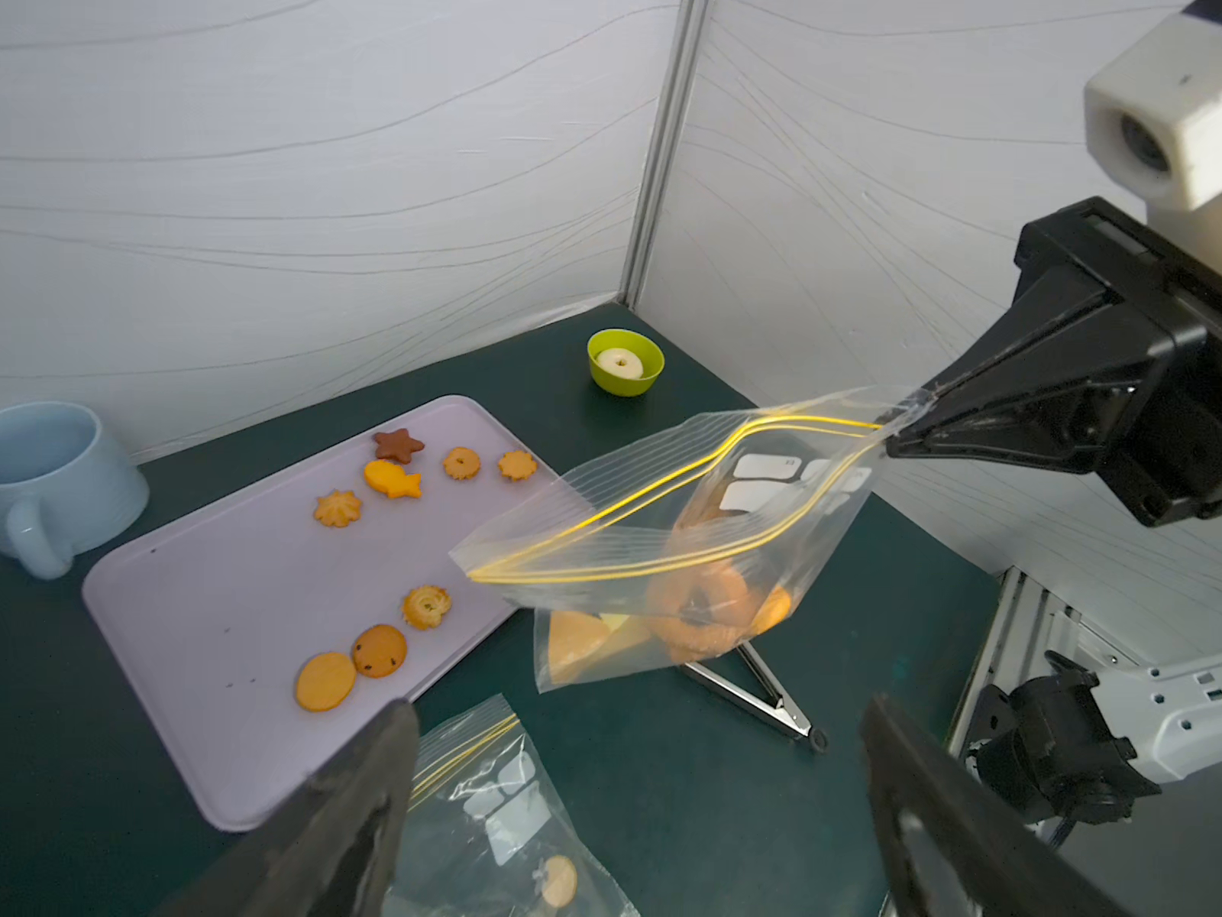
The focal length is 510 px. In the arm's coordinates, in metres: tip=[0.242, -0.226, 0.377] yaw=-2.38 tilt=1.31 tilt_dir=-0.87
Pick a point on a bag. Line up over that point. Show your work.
Bag: pixel (491, 854)
Going straight down, the gripper lands: below the picture
Error right in the picture ≈ -0.026 m
Error up in the picture ≈ 0.051 m
Picture right, in the arm's axes = (cos(yaw), sin(yaw)) = (cos(-2.38), sin(-2.38)) = (-0.724, -0.690)
Picture up, in the arm's axes = (-sin(yaw), cos(yaw)) = (0.690, -0.724)
Move = error right · picture right + error up · picture up = -0.026 · (-0.724, -0.690) + 0.051 · (0.690, -0.724) = (0.054, -0.019) m
Goal = tip + move = (0.242, -0.226) + (0.054, -0.019) = (0.296, -0.245) m
Length of the move = √(0.054² + (-0.019)²) = 0.057 m
Lined up before the move (within 0.02 m)? 0.057 ≥ 0.02, so no
